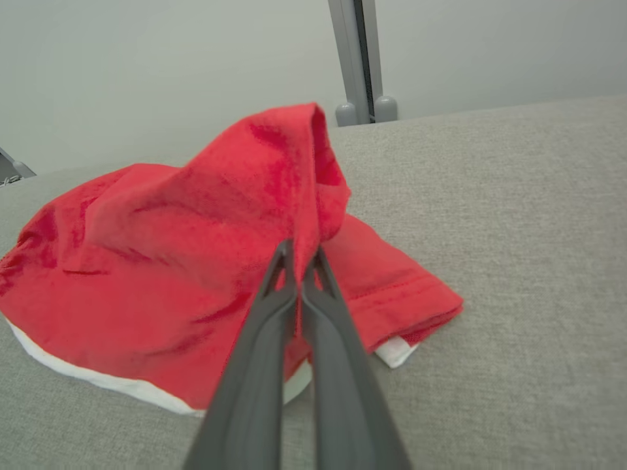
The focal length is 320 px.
[INFO] point (595, 29) z-depth: 422 mm
[INFO] distance from camera to point (134, 314): 186 mm
[INFO] camera-to-point (210, 71) distance: 566 mm
